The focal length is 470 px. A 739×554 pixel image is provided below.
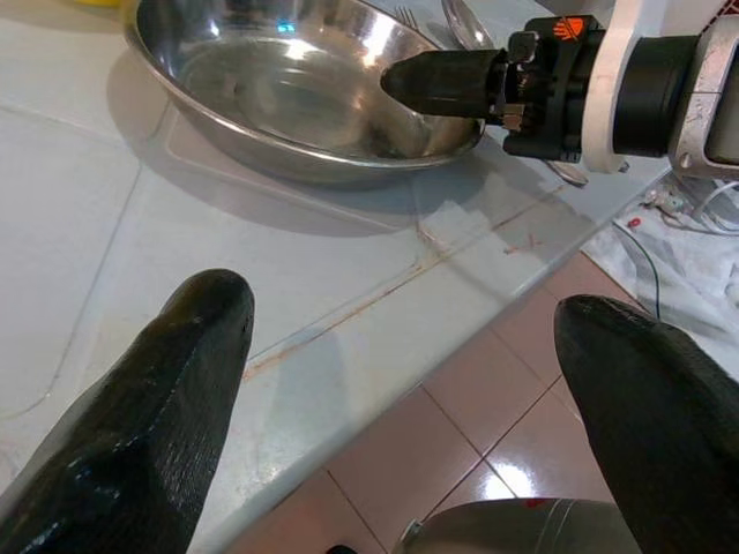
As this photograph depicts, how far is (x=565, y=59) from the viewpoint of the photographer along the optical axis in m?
0.187

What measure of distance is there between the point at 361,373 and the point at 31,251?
4.31 inches

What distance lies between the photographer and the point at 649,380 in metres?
0.071

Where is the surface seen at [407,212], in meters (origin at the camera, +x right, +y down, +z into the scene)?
(0.016, -0.029, 0.213)

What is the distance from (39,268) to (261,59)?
6.33 inches

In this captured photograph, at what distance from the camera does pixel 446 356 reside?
0.175 meters

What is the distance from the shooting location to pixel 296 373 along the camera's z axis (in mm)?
148

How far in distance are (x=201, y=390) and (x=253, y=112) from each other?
0.603ft

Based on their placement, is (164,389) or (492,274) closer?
(164,389)

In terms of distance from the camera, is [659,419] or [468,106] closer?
[659,419]

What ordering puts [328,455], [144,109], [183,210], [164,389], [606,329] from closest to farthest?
[164,389] < [606,329] < [328,455] < [183,210] < [144,109]

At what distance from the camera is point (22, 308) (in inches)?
5.17

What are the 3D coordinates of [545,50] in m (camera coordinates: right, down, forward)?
(0.071, -0.093, 0.192)

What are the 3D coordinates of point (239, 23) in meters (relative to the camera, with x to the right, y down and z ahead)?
(-0.069, -0.132, 0.245)

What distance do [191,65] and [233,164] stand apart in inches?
2.58

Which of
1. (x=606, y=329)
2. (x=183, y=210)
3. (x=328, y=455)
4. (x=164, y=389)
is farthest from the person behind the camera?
(x=183, y=210)

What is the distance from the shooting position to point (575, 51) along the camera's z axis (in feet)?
0.606

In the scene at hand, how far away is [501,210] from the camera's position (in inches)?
9.32

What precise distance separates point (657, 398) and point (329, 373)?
0.102m

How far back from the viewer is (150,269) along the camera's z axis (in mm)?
153

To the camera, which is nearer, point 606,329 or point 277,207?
point 606,329

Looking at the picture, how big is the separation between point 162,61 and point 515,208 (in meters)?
0.180

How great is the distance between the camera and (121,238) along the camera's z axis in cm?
15.6
